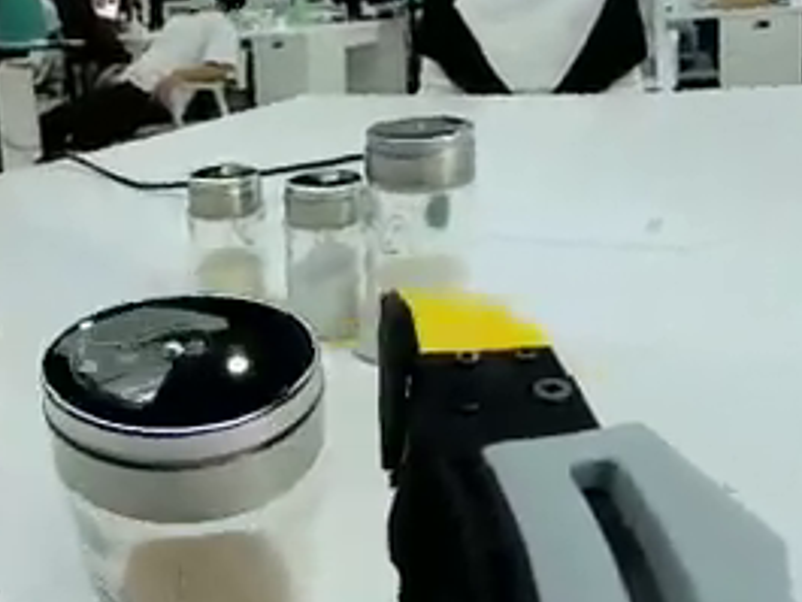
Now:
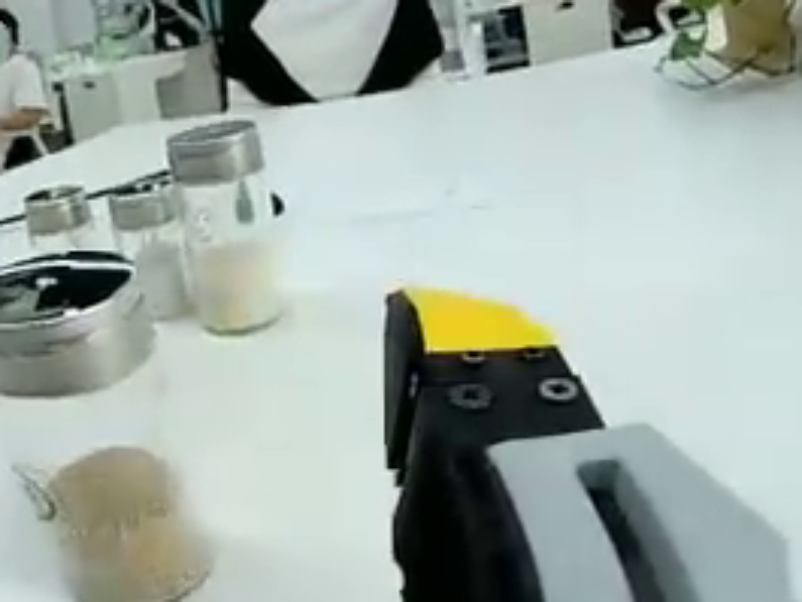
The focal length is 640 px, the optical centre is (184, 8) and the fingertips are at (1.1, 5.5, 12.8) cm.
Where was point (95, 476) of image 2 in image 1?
[185, 568]
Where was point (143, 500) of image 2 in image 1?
out of view
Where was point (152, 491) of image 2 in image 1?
[253, 589]
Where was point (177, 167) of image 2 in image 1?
[373, 164]
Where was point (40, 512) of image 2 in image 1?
out of view
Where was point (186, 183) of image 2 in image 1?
[383, 186]
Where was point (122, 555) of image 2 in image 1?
out of view
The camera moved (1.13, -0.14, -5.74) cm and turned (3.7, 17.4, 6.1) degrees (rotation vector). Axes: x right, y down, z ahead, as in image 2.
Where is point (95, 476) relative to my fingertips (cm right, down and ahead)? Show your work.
Match in image 1: (185, 568)
Lens distortion: too large to triangulate
Depth ≈ 13.9 cm
Right of the camera ≈ -2.4 cm
Down from the camera ≈ 12.8 cm
From the fingertips = (right, down, depth) − fingertips = (-2.4, 12.8, 13.9) − (1.1, 5.5, 12.8) = (-3.5, 7.3, 1.1) cm
Between the fingers? no
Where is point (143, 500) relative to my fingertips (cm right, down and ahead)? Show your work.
Match in image 1: out of view, so can't triangulate
Depth ≈ 14.3 cm
Right of the camera ≈ -1.2 cm
Down from the camera ≈ 14.1 cm
From the fingertips = (right, down, depth) − fingertips = (-1.2, 14.1, 14.3) − (1.1, 5.5, 12.8) = (-2.3, 8.6, 1.5) cm
Between the fingers? no
